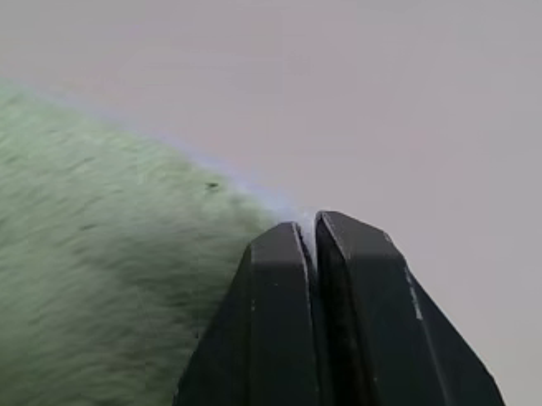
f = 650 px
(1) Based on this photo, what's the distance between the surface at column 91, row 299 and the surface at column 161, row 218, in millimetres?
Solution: Roughly 19 millimetres.
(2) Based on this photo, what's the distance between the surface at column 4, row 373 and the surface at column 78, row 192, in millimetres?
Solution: Roughly 34 millimetres.
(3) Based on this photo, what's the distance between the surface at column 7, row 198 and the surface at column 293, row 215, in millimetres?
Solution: Roughly 46 millimetres.
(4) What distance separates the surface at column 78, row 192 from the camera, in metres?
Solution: Roughly 0.103 metres.
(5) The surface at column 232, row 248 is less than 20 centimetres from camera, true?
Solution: Yes.
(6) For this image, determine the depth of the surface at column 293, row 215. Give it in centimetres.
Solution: Roughly 11.2 centimetres.
